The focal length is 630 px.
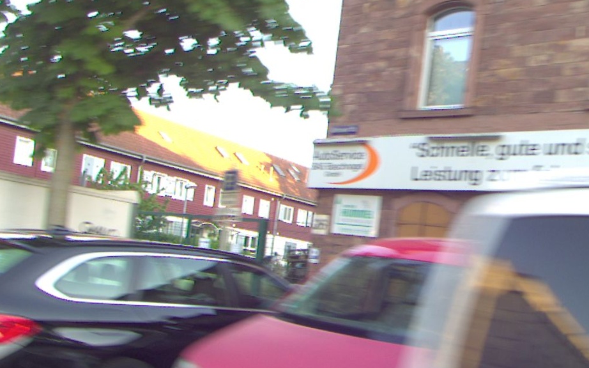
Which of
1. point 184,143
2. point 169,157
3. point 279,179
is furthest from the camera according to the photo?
point 279,179

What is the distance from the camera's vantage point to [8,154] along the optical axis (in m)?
32.5

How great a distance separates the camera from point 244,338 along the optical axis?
406cm

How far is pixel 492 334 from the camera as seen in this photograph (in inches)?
65.3

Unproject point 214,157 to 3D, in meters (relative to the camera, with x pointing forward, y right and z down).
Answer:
(43.66, -5.01, -1.52)

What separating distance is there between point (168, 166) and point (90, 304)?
3452cm

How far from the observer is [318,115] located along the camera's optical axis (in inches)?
293

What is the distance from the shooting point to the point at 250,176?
44.6 m

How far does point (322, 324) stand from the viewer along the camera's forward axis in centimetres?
450

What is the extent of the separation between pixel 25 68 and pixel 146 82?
1.33 metres

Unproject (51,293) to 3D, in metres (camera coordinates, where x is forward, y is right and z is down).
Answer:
(4.37, -1.54, 0.70)

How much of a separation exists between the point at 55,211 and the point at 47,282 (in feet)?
11.3

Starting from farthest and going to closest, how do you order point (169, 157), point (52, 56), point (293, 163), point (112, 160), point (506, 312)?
point (293, 163), point (169, 157), point (112, 160), point (52, 56), point (506, 312)

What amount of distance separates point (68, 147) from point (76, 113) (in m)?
0.44

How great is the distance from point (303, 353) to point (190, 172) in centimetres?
3644

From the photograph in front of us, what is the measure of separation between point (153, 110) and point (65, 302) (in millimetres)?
5011

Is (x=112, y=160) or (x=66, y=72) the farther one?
(x=112, y=160)

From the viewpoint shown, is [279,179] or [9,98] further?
[279,179]

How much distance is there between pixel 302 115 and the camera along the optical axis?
741 cm

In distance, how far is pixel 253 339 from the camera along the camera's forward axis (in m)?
4.02

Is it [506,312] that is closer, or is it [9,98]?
[506,312]

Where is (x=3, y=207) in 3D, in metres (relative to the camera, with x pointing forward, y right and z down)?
(8.90, -3.61, 0.35)

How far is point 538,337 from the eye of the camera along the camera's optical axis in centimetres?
151
